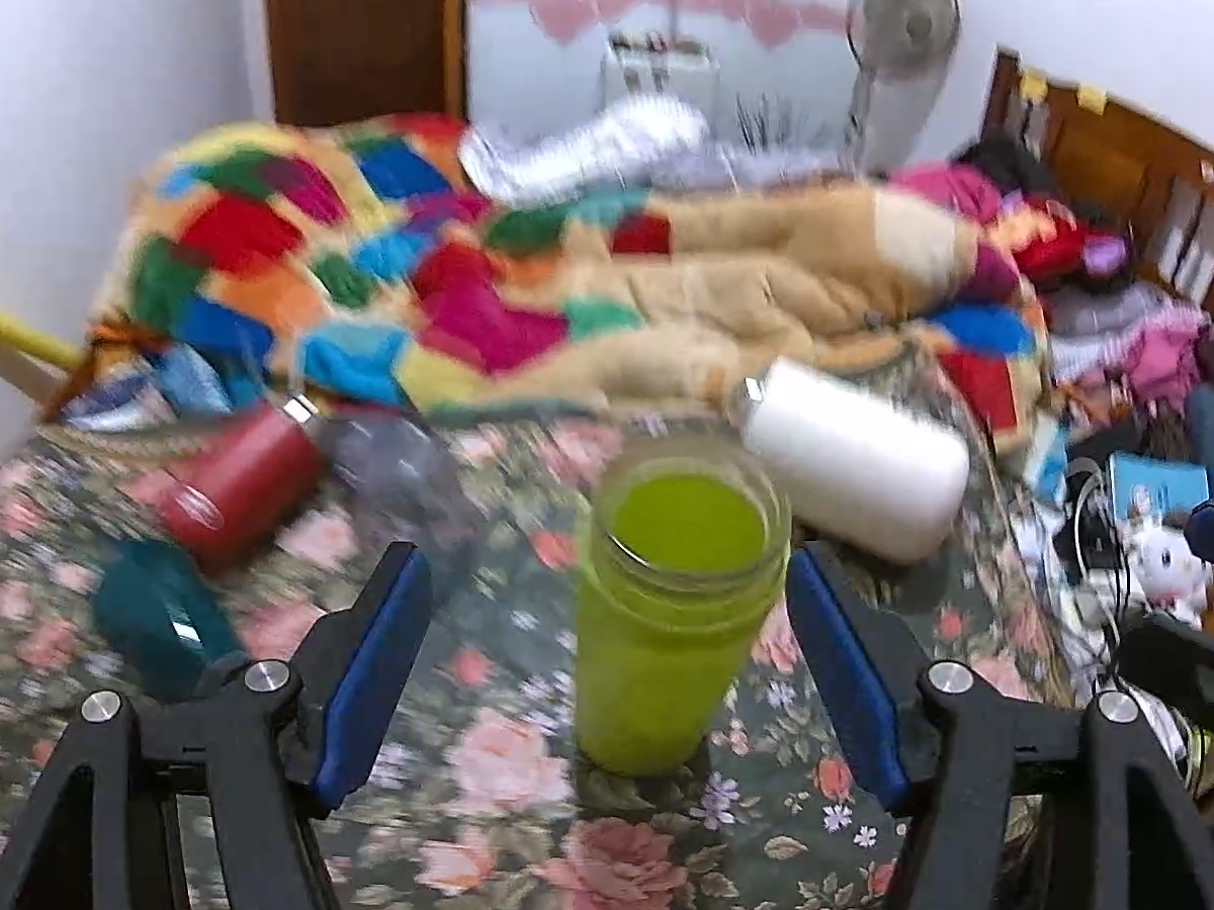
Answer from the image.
Operator: Should the photographer's focus distance for the teal cup at [160, 618] be set farther or nearer compared with that for the lime-green cup at [673, 613]?
Robot: Farther.
Operator: Sweeping a ruler's edge bottom-to-top across the picture, which object does it meet first, the lime-green cup at [673, 613] or the white bottle at [853, 471]?
Robot: The lime-green cup.
Operator: In a y-up frame laid over the photo, is the y component of the offset vector from the lime-green cup at [673, 613] toward the white bottle at [853, 471] negative or positive?
Robot: Positive.
Operator: Suppose the lime-green cup at [673, 613] stays put and the teal cup at [160, 618] is blown away from it. Would the teal cup at [160, 618] drift to the right in the photo?
Robot: No.
Operator: If the camera had to face the teal cup at [160, 618] squarely, which way would it rotate, left or right?
Robot: Left.
Operator: First claim: the lime-green cup at [673, 613] is nearer the camera than the white bottle at [853, 471]. Second claim: the white bottle at [853, 471] is nearer the camera than the lime-green cup at [673, 613]. Which is false, the first claim or the second claim?
Robot: The second claim.
